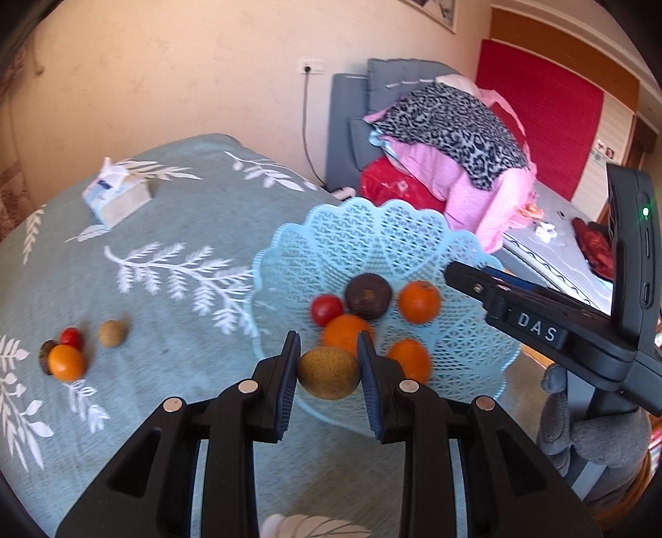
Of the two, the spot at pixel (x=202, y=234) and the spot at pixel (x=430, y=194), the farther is the spot at pixel (x=430, y=194).
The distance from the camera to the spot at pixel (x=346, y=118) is 1329 millimeters.
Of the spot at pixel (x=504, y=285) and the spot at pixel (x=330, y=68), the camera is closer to the spot at pixel (x=504, y=285).
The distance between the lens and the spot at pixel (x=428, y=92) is 1213 millimeters.
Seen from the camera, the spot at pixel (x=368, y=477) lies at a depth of 131 millimeters.
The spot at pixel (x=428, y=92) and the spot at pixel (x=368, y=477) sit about 1772 millimeters from each other.
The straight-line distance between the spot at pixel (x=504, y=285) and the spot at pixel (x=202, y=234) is 312 millimeters.
